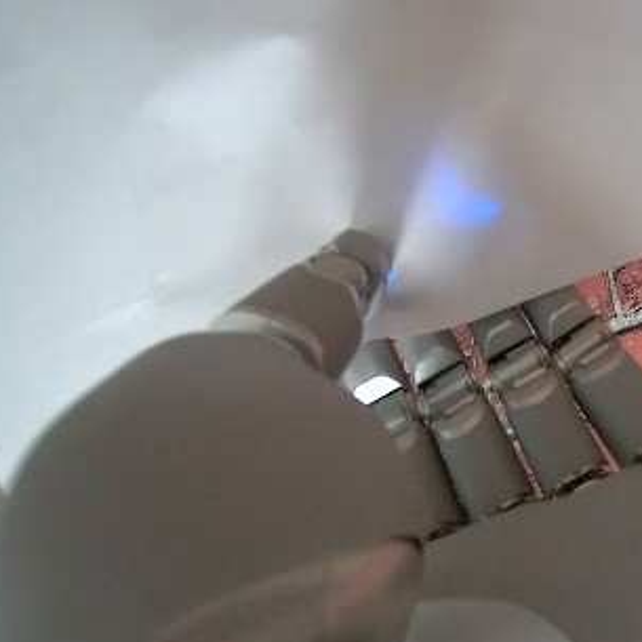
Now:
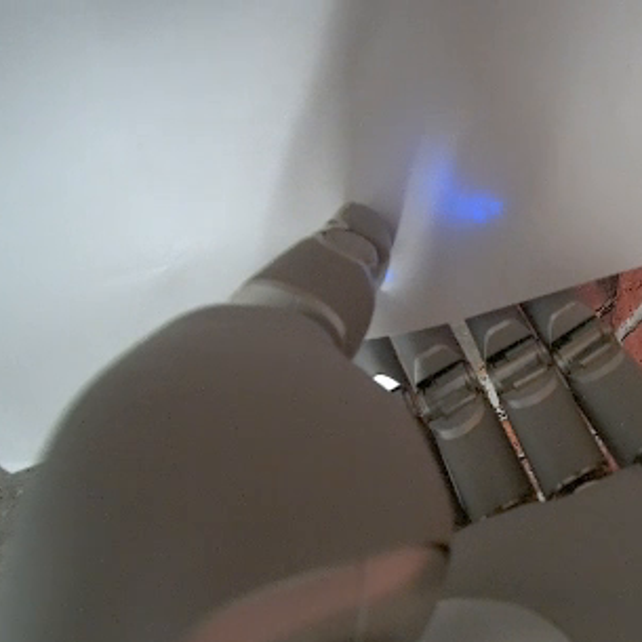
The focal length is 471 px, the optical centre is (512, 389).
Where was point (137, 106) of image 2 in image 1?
out of view
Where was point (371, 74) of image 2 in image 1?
out of view
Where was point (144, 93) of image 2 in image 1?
out of view
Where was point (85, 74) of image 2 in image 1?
out of view
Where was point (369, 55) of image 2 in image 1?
out of view
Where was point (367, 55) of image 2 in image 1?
out of view
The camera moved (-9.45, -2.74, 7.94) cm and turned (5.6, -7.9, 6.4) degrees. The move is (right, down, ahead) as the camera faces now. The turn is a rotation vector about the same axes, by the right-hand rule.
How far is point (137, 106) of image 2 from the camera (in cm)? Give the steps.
In image 1: out of view, so can't triangulate
Depth by eye ≈ 13.7 cm
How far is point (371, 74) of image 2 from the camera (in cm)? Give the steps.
In image 1: out of view, so can't triangulate
Depth by eye ≈ 13.7 cm
